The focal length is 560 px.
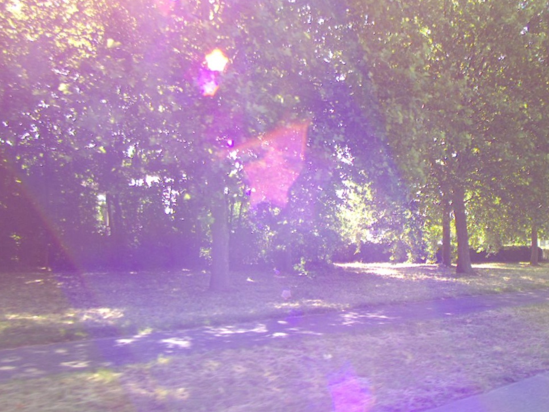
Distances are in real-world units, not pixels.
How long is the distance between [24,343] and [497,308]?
9.77 m

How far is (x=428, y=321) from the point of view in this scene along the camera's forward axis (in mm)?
10747

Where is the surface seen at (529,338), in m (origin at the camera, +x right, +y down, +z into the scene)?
(3.91, 1.96, 8.59)

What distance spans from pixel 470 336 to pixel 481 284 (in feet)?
40.9

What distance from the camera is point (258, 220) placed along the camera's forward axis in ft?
113

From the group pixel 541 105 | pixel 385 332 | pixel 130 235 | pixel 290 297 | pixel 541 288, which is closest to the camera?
pixel 385 332

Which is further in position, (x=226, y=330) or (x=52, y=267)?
(x=52, y=267)

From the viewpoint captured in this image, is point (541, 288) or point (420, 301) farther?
point (541, 288)

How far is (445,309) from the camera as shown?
13181 millimetres

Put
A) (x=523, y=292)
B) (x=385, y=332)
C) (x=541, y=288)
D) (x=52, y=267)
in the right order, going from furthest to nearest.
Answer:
1. (x=52, y=267)
2. (x=541, y=288)
3. (x=523, y=292)
4. (x=385, y=332)

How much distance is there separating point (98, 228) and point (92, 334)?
873 inches

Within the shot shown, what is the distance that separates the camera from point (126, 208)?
27672mm

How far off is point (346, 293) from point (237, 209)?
19792 millimetres

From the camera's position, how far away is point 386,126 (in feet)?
48.4

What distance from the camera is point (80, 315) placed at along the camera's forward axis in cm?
1165

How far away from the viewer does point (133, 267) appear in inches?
1080

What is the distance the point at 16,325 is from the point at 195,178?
4.48 m

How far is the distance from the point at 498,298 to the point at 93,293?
38.6 feet

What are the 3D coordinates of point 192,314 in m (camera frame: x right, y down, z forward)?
(-1.79, 2.27, 12.15)

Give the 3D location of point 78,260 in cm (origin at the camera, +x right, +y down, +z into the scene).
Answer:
(-952, 257, 2701)

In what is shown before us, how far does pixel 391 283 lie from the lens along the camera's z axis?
20920 millimetres

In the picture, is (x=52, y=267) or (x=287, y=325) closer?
(x=287, y=325)

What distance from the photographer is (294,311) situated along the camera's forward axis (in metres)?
12.2
